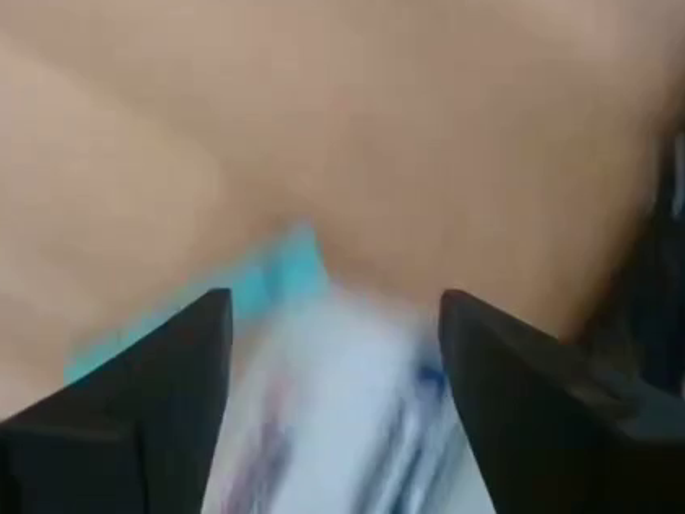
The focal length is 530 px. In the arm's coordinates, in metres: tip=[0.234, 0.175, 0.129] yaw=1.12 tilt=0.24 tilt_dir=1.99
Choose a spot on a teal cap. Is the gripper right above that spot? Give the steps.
Teal cap: pixel (292, 267)
Going straight down, the gripper lands at: (272, 206)
Gap right in the picture ~ 0.008 m
Gap up in the picture ~ -0.028 m
Picture right, in the arm's axes = (cos(yaw), sin(yaw)) = (cos(1.12), sin(1.12)) = (0.436, 0.900)
Picture up, in the arm's axes = (-sin(yaw), cos(yaw)) = (-0.900, 0.436)
Move = gap right * picture right + gap up * picture up = 0.008 * (0.436, 0.900) + (-0.028) * (-0.900, 0.436) = (0.029, -0.005) m
New position = tip + move = (0.234, 0.175) + (0.029, -0.005) = (0.263, 0.170) m
Length of the move = sqrt(0.029**2 + (-0.005)**2) = 0.029 m
Lined up (within 0.02 m)? 0.029 >= 0.02, so no
